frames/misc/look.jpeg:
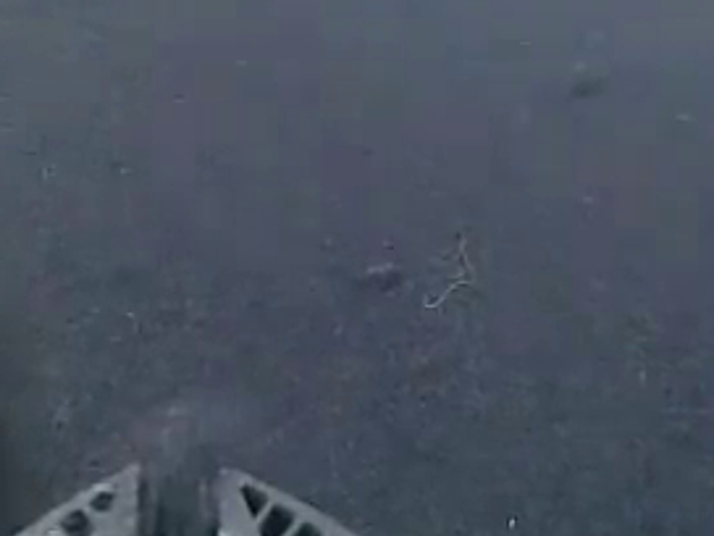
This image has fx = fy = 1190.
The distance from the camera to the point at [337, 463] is two hundred fifty-six millimetres.
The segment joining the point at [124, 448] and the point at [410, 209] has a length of one hundred three millimetres.
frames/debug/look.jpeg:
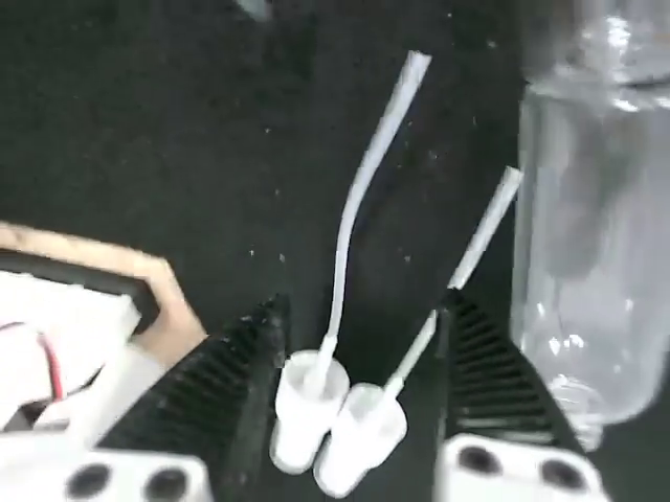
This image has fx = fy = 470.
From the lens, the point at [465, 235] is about one hundred fifty-five millimetres away.
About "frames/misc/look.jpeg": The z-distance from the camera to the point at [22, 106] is three hundred forty-eight millimetres.
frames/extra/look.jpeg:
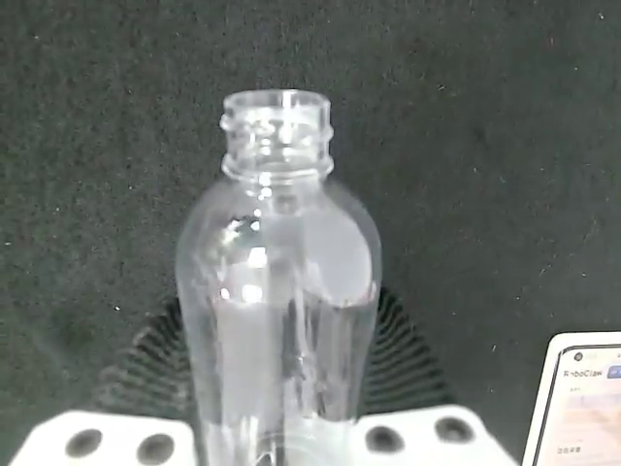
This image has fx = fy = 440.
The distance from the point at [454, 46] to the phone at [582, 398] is one hundred ninety-five millimetres.
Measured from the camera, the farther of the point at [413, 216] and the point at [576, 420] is the point at [576, 420].
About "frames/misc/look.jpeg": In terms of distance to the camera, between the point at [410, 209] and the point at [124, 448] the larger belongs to the point at [410, 209].
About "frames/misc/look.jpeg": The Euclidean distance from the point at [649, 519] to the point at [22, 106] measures two hundred twelve millimetres.
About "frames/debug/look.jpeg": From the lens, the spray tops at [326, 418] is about one hundred seventy-four millimetres away.
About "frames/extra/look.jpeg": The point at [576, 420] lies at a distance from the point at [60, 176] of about two hundred eighty-three millimetres.
